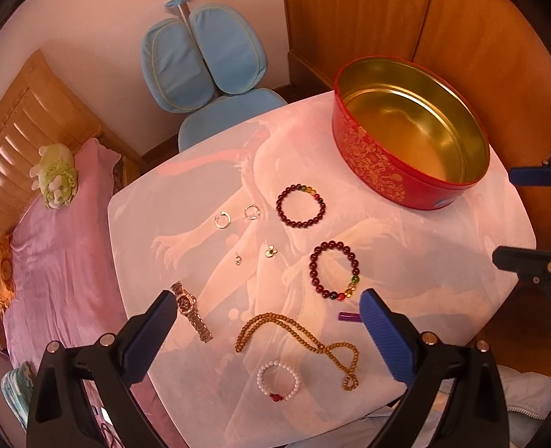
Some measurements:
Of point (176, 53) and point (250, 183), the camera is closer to point (250, 183).
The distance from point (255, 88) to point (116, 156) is 71.6 centimetres.
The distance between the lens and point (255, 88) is 80.1 centimetres.
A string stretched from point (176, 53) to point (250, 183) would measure 63.5 centimetres.
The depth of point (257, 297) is 26.9 centimetres.
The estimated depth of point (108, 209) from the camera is 33.7 centimetres.
